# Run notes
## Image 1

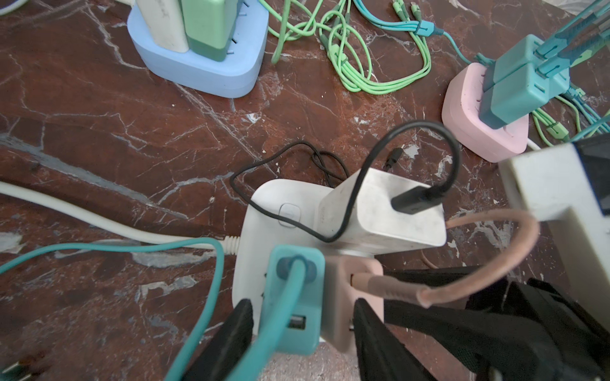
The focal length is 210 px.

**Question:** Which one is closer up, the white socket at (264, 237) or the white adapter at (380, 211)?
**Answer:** the white adapter

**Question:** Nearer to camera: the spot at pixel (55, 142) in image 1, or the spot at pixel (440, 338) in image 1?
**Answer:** the spot at pixel (440, 338) in image 1

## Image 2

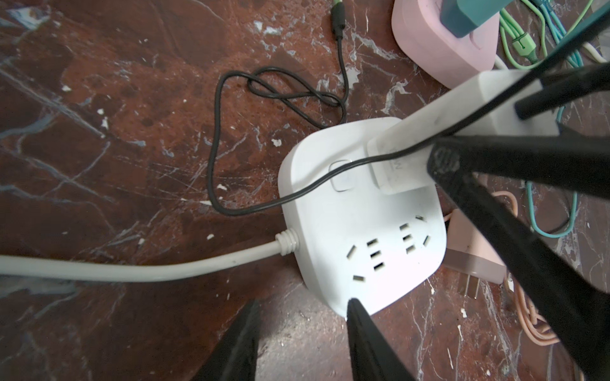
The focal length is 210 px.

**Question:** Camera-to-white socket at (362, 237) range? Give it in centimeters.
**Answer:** ~11.6 cm

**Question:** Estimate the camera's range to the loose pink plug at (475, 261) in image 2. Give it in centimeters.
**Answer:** ~15.5 cm

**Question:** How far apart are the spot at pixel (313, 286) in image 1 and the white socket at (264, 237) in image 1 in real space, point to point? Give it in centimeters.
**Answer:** ~5.7 cm

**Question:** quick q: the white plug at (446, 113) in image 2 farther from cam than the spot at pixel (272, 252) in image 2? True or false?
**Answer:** false

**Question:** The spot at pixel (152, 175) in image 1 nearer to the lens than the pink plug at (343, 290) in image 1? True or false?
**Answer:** false

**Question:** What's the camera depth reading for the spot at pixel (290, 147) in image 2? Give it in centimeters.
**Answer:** ~13.9 cm

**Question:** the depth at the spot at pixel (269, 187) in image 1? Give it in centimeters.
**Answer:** ~15.3 cm

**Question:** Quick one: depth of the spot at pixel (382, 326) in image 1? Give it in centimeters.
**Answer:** ~7.5 cm

